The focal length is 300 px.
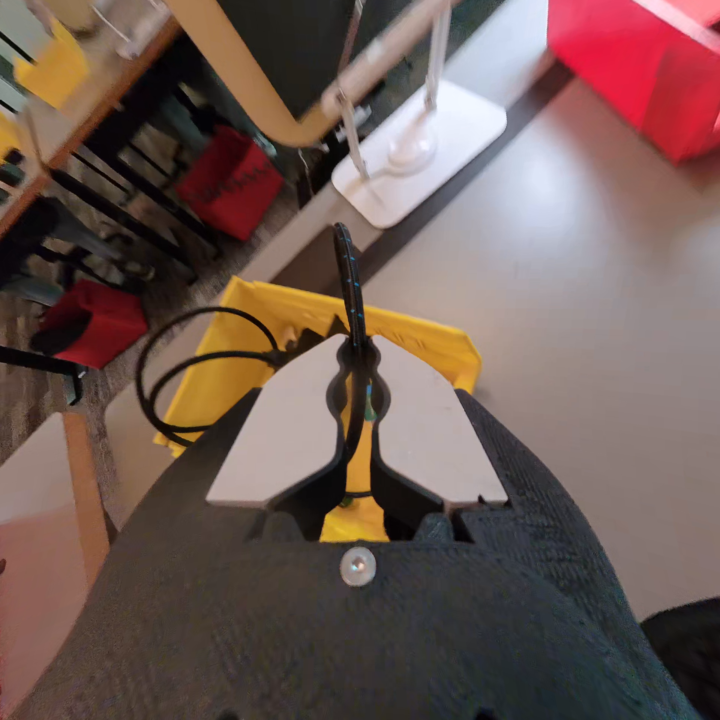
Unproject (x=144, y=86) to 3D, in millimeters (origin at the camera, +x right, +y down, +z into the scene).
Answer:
(-768, -975, 1078)

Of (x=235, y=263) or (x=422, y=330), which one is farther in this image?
(x=235, y=263)

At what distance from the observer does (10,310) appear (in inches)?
100.75

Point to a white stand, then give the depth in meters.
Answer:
(420, 156), 0.432 meters

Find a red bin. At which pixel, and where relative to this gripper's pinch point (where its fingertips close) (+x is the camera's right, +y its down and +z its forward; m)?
[642, 70], offset (0.279, -0.276, 0.153)

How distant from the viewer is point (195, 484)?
6.6 cm

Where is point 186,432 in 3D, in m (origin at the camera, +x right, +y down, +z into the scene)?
(-0.202, 0.084, 0.351)

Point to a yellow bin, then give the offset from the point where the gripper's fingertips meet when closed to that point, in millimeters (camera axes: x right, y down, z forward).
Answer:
(428, 339), offset (64, -10, 134)

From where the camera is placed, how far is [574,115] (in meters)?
0.372

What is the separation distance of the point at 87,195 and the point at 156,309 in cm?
61.0

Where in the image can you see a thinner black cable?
[140, 371]

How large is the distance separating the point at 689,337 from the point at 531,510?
0.337 m

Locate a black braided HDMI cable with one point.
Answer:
[352,280]

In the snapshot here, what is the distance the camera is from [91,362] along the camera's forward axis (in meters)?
1.725

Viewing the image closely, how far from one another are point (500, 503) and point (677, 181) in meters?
0.438

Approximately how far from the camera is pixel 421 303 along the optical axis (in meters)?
0.380

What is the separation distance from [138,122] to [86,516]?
54.99 inches

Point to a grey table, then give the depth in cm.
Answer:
[545,311], 32.2 cm

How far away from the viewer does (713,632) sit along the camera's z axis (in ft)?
0.676

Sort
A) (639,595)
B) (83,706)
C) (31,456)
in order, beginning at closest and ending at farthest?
(83,706) < (639,595) < (31,456)

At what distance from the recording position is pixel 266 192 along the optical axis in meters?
1.590

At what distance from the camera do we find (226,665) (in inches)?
1.57

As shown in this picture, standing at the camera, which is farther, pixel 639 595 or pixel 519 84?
pixel 519 84
